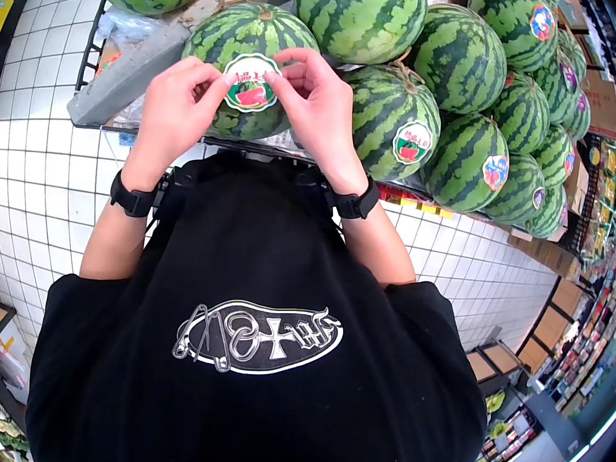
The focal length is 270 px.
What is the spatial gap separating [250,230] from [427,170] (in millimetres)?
387

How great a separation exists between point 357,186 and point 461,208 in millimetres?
331

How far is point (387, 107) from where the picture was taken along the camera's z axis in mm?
324

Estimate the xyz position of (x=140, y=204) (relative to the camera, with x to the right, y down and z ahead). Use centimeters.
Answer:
(-17.2, -2.8, 23.8)

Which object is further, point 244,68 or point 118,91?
point 118,91

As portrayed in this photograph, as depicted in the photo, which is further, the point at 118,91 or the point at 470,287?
the point at 470,287

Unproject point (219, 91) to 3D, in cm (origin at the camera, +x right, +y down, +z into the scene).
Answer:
(-8.4, -14.1, 23.1)

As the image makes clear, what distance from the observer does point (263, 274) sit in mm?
254

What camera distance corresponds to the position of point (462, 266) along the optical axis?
2059mm

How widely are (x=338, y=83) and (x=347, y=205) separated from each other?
133mm

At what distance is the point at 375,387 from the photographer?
0.561ft

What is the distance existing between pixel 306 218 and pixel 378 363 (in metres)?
0.221

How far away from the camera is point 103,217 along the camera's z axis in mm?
241

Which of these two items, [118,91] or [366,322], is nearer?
[366,322]

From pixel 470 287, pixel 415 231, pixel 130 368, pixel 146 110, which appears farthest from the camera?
pixel 470 287

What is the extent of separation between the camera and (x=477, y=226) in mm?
1967

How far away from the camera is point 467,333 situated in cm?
247.8

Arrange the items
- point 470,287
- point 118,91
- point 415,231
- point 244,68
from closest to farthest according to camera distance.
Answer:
point 244,68 → point 118,91 → point 415,231 → point 470,287

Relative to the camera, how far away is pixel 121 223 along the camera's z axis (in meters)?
0.240

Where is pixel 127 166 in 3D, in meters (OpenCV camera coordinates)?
(-0.183, -0.067, 0.223)

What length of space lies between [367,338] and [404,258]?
183 millimetres

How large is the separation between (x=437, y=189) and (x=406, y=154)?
17.4 cm

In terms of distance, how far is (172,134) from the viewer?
21.3 cm
